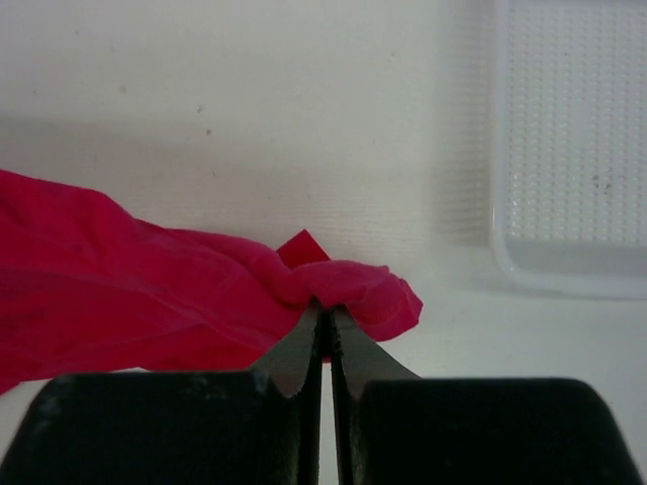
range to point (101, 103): 437 millimeters
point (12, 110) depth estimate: 437 millimeters
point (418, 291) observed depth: 430 millimeters
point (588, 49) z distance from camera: 429 millimeters
